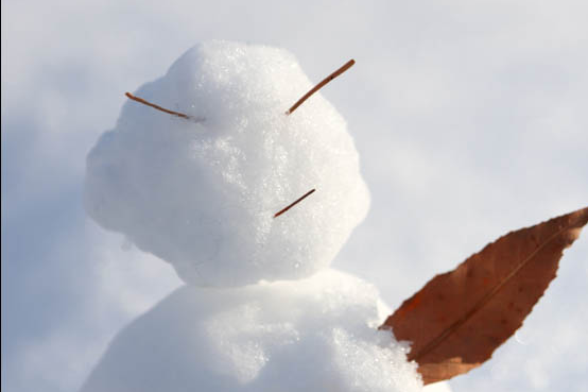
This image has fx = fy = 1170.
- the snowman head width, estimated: 7.7 cm
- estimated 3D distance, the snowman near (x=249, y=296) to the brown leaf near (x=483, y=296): 6.8 cm
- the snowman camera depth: 33.9 cm
